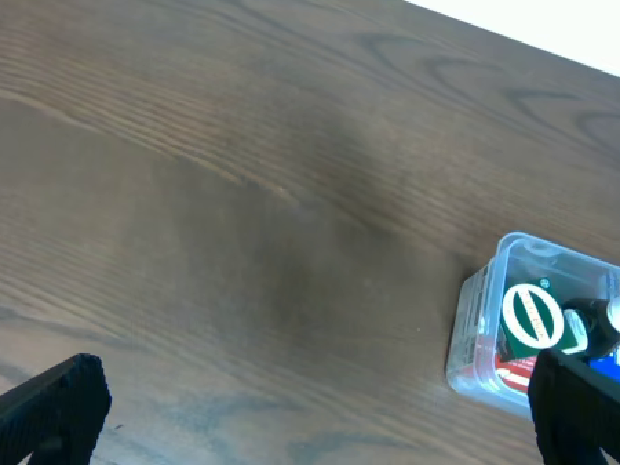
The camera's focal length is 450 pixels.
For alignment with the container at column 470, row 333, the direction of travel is right.
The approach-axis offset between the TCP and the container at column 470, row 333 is 8.8 inches.
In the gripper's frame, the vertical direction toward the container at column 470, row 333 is down.
